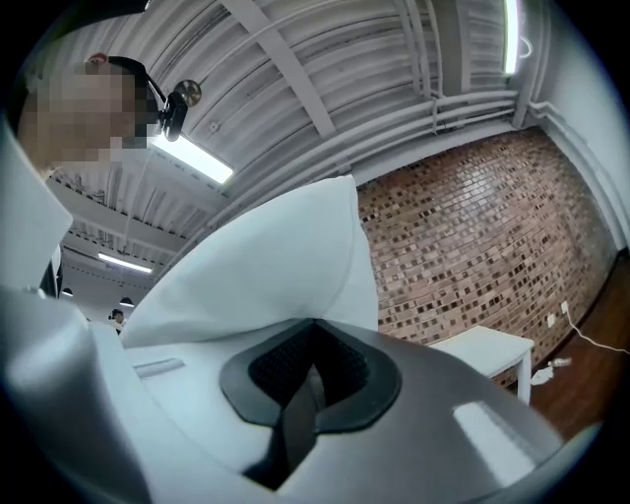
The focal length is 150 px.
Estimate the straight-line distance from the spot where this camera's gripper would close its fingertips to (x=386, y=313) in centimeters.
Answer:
118.9

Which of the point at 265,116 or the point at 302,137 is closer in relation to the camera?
the point at 265,116

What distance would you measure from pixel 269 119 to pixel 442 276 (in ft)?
6.891

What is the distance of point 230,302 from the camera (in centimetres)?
9.2

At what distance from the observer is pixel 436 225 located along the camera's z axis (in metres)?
1.055

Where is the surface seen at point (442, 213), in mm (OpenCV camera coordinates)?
(1105, -310, 1053)

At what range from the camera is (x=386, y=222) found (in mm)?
1271

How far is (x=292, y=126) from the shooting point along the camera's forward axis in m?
1.297

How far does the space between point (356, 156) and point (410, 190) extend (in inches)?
24.97

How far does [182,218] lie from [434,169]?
3.580 meters

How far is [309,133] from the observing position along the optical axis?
1.394 meters

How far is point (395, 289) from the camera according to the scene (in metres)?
1.078

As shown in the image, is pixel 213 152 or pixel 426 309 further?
pixel 213 152

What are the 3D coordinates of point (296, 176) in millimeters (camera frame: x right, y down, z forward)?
(-198, -736, 1429)

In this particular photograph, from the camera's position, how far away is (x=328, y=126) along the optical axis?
45.14 inches

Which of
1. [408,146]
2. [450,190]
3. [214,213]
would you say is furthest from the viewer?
[214,213]

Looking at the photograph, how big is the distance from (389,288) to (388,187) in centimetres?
98.8

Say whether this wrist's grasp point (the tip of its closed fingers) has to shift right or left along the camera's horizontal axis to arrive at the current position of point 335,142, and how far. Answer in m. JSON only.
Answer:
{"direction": "right", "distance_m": 0.182}

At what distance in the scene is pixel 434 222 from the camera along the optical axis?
1.068 meters

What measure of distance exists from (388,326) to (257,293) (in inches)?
48.70

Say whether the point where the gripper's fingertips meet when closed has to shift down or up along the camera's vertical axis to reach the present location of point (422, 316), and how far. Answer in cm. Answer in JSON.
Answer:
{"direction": "down", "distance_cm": 45.9}

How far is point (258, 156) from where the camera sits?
4.978 ft

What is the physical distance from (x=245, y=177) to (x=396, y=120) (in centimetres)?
185.2

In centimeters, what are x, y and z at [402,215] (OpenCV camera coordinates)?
(78.0, -30.3, 122.3)

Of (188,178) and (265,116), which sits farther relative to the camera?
(188,178)

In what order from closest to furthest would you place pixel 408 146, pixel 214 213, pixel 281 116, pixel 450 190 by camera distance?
pixel 450 190 < pixel 281 116 < pixel 408 146 < pixel 214 213

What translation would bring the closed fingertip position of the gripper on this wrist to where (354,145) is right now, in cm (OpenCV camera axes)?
(37.5, -103.4, 111.6)
